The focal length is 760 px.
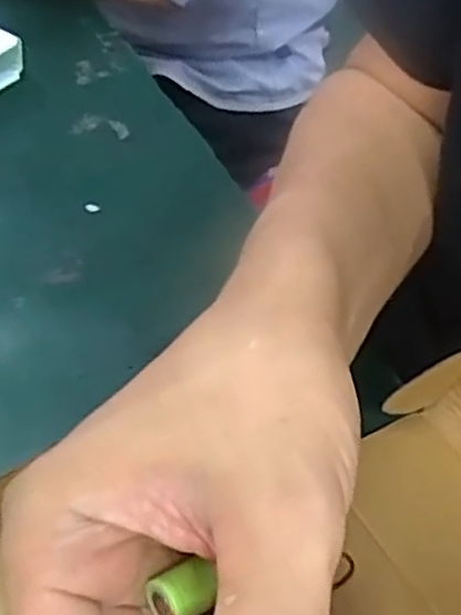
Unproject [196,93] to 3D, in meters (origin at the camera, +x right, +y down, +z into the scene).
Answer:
(-0.033, -0.201, 0.729)

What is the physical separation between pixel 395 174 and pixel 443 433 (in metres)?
0.130

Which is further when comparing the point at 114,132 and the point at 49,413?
the point at 114,132

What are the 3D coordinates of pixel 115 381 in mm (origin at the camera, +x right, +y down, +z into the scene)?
(-57, 37, 373)

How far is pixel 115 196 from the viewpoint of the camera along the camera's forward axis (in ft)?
1.468

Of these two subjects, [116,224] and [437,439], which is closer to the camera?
[437,439]

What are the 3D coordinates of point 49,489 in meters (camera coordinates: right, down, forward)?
(-0.042, 0.042, 0.173)

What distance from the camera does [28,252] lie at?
0.416 metres

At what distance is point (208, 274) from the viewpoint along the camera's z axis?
1.363 feet

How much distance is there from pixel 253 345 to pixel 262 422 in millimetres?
23

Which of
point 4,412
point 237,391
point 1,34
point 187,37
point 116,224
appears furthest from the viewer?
point 187,37

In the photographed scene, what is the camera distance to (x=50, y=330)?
0.388 metres

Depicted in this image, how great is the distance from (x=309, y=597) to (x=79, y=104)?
402 millimetres

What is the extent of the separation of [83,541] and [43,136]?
0.351 metres

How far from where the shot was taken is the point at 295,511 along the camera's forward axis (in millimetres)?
160

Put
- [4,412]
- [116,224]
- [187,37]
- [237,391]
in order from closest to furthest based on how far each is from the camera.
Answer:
[237,391] < [4,412] < [116,224] < [187,37]

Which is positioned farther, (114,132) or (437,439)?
(114,132)

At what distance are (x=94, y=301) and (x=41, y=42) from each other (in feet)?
0.714

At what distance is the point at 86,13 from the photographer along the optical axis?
1.834 feet

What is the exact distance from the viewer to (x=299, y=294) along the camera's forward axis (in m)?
0.209

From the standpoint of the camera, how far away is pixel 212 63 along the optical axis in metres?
0.726

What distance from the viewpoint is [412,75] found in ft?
1.156

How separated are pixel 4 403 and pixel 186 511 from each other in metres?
0.209
